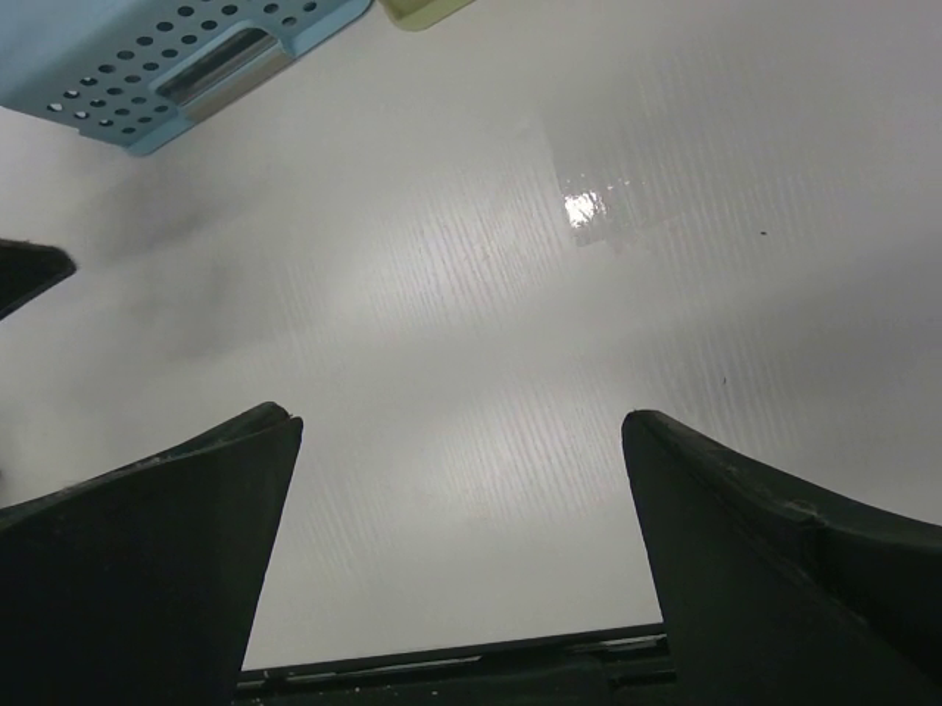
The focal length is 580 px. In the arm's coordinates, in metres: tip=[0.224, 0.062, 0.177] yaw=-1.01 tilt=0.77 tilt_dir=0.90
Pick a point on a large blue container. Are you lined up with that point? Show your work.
Large blue container: pixel (128, 72)
Spot straight below the gripper: (562, 335)
Gap right in the picture: about -0.236 m
Gap up in the picture: about 0.143 m
Picture right, in the arm's axes = (cos(yaw), sin(yaw)) = (cos(-1.01), sin(-1.01)) = (0.532, -0.847)
Picture up, in the arm's axes = (-sin(yaw), cos(yaw)) = (0.847, 0.532)
Move = gap right * picture right + gap up * picture up = -0.236 * (0.532, -0.847) + 0.143 * (0.847, 0.532) = (-0.004, 0.276) m
Goal = tip + move = (0.224, 0.062) + (-0.004, 0.276) = (0.220, 0.338) m
Length of the move = sqrt((-0.004)^2 + 0.276^2) = 0.276 m
Lined up (within 0.02 m)? 0.276 >= 0.02, so no
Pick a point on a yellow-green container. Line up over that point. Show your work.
Yellow-green container: pixel (417, 21)
Spot straight below the gripper: (562, 335)
Gap right in the picture: about -0.085 m
Gap up in the picture: about 0.173 m
Picture right, in the arm's axes = (cos(yaw), sin(yaw)) = (cos(-1.01), sin(-1.01)) = (0.532, -0.847)
Picture up, in the arm's axes = (-sin(yaw), cos(yaw)) = (0.847, 0.532)
Move = gap right * picture right + gap up * picture up = -0.085 * (0.532, -0.847) + 0.173 * (0.847, 0.532) = (0.101, 0.164) m
Goal = tip + move = (0.224, 0.062) + (0.101, 0.164) = (0.325, 0.226) m
Length of the move = sqrt(0.101^2 + 0.164^2) = 0.193 m
Lined up before moving (within 0.02 m)? 0.193 >= 0.02, so no
